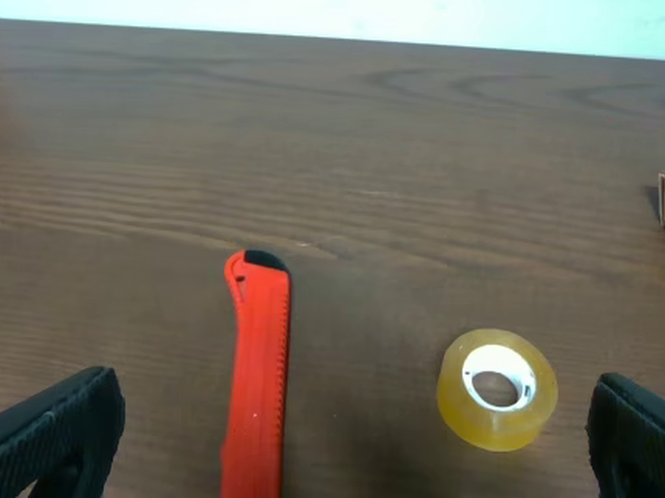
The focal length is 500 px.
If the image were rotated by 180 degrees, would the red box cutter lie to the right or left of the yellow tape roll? right
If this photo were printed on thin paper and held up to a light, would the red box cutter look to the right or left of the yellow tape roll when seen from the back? right
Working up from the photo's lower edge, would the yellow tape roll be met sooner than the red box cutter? yes
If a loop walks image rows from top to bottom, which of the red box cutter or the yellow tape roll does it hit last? the yellow tape roll
